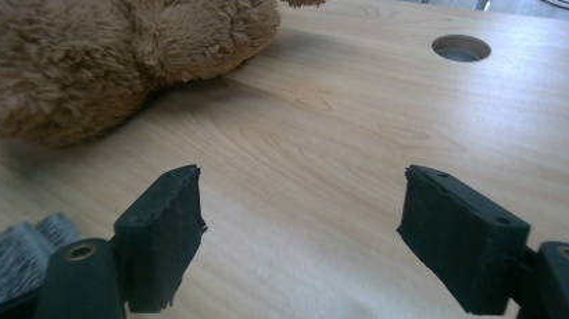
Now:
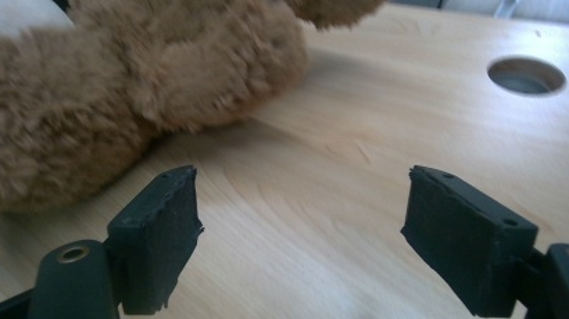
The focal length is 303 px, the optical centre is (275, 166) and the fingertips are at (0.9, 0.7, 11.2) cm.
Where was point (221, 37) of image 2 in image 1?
out of view
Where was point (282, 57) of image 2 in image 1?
[259, 14]
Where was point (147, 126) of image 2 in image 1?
[147, 77]
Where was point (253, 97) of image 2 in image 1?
[235, 49]
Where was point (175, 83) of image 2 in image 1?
[172, 36]
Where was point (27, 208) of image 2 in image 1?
[46, 132]
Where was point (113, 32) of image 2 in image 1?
out of view
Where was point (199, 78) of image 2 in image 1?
[191, 31]
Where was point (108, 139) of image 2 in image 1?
[116, 81]
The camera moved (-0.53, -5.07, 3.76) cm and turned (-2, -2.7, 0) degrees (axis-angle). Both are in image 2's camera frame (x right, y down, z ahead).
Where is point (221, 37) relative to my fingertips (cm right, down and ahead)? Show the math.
Same point in image 1: out of view, so can't triangulate
Estimated depth ≈ 18.6 cm
Right of the camera = (x - centre x) × depth / focal length = (221 - 275) × 18.6 / 303 = -3.3 cm
Down from the camera = (y - centre y) × depth / focal length = (37 - 166) × 18.6 / 303 = -7.9 cm
From the fingertips = (right, down, depth) - fingertips = (-3.3, -7.9, 18.6) - (0.9, 0.7, 11.2) = (-4.2, -8.6, 7.4) cm
Between the fingers? no
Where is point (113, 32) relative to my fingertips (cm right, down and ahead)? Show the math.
Same point in image 1: out of view, so can't triangulate
Estimated depth ≈ 20.5 cm
Right of the camera = (x - centre x) × depth / focal length = (113 - 275) × 20.5 / 303 = -11.0 cm
Down from the camera = (y - centre y) × depth / focal length = (32 - 166) × 20.5 / 303 = -9.1 cm
From the fingertips = (right, down, depth) - fingertips = (-11.0, -9.1, 20.5) - (0.9, 0.7, 11.2) = (-11.9, -9.8, 9.3) cm
Between the fingers? no
